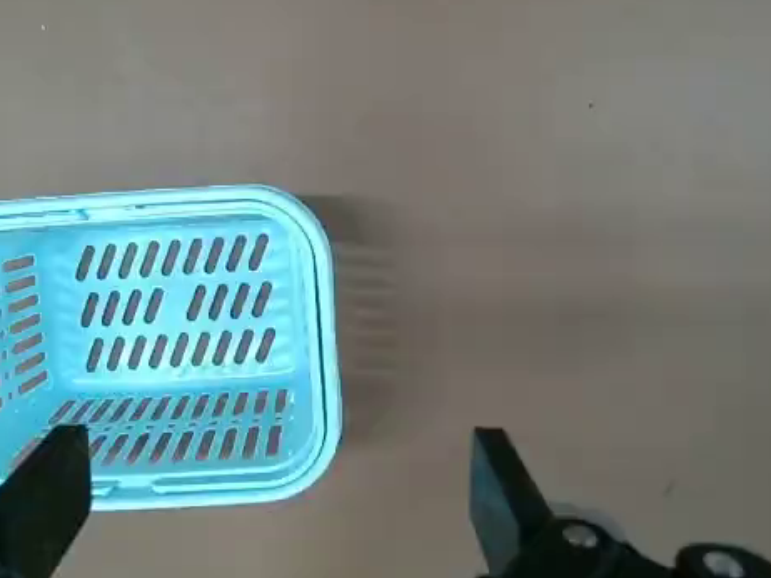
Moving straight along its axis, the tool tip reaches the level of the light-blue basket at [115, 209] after 12.5 in.
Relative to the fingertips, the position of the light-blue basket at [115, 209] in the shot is higher.
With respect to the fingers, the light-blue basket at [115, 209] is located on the left.
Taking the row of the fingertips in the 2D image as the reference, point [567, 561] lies below it.
